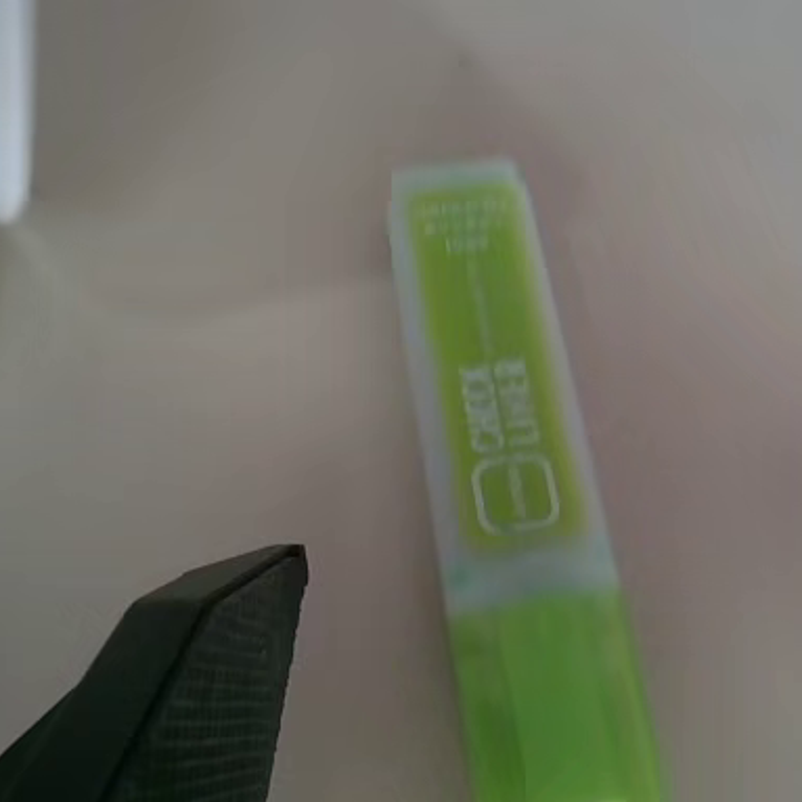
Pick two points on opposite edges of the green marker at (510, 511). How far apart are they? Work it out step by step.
Real size: about 2.5 cm
Endpoints: (434, 527), (598, 494)
Size in pixels = sqrt((598 - 434)^2 + (527 - 494)^2) = 167 px
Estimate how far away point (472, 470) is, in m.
0.122
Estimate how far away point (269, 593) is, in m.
0.089
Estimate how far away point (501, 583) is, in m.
0.115
